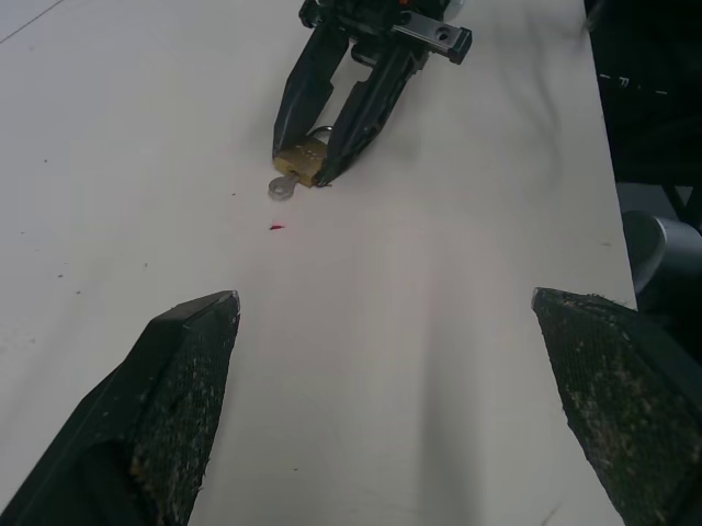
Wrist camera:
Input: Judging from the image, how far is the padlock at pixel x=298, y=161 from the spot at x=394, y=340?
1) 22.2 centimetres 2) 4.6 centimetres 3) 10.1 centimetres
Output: 3
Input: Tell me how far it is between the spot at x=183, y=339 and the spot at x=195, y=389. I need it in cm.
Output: 1.0 centimetres.
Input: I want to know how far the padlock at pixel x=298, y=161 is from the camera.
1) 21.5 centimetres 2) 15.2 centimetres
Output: 1
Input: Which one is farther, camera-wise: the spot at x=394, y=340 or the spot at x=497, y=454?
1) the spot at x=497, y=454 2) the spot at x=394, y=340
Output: 2
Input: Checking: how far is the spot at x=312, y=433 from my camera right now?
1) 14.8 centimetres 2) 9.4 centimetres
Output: 1
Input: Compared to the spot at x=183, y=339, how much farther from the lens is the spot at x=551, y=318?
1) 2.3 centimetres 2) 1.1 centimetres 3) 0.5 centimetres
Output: 1
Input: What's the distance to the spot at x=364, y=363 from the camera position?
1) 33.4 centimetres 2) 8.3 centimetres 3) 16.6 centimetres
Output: 3
